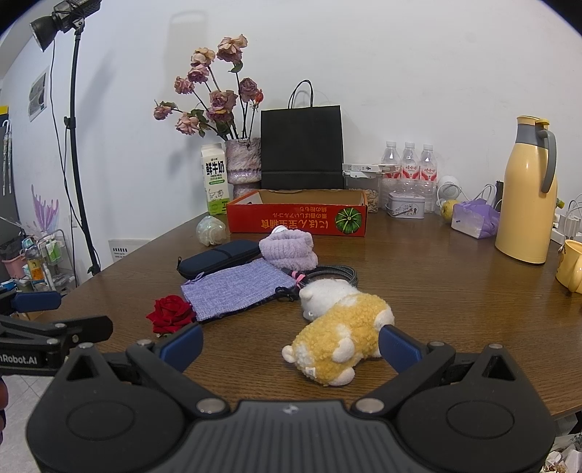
[request] How far does the camera sit from the spot at pixel (201, 84)?
[reply] about 83.1 cm
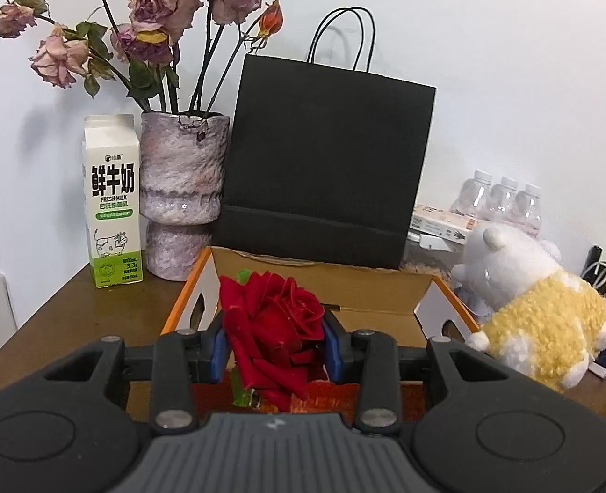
[request] How far does the camera sit from the spot at pixel (568, 169)?
[reply] about 54.9 cm
